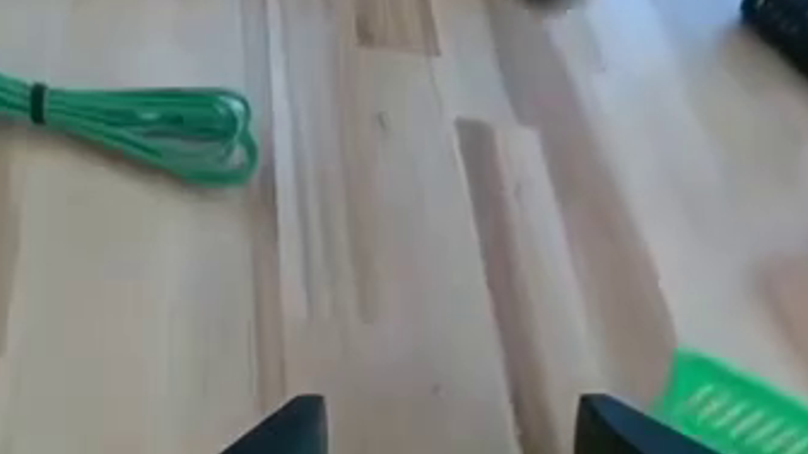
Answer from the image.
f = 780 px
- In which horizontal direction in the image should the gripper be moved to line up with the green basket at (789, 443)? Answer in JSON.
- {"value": "right"}
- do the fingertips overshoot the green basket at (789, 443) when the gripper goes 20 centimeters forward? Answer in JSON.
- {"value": true}
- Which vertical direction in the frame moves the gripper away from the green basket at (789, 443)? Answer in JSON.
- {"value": "up"}
